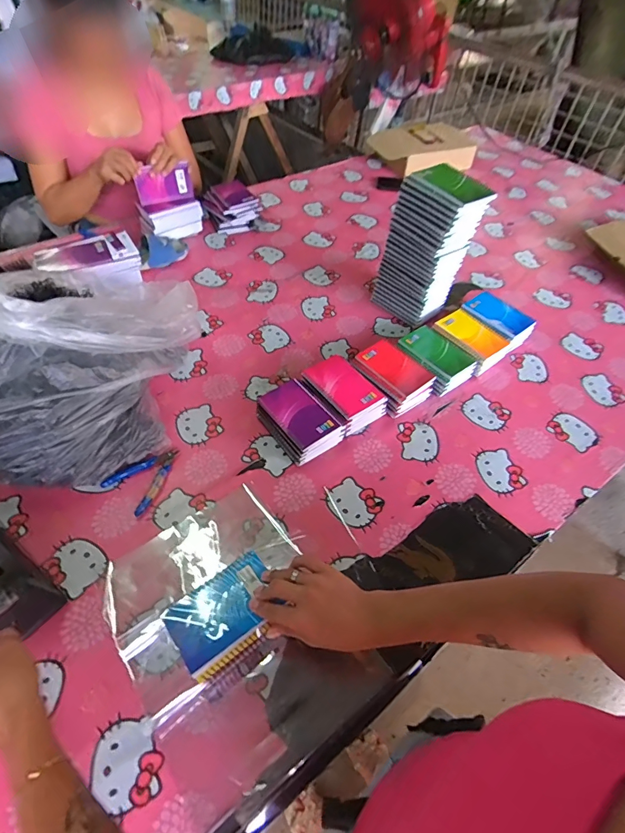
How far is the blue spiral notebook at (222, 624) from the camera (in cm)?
51.0
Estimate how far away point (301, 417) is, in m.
0.685
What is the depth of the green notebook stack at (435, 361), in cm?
82.6
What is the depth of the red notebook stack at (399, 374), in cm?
79.4
